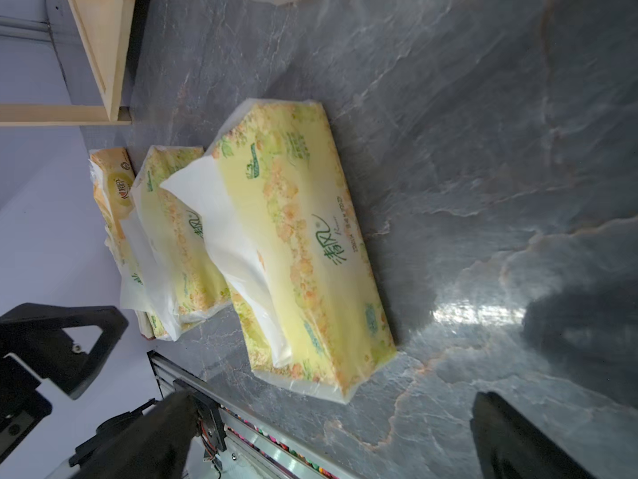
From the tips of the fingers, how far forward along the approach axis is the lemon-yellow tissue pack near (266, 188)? 6 cm along the approach axis.
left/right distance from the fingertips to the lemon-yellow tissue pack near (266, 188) Estimate: 3 cm to the left.
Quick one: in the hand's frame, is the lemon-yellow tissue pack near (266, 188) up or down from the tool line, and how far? Move 5 cm up.
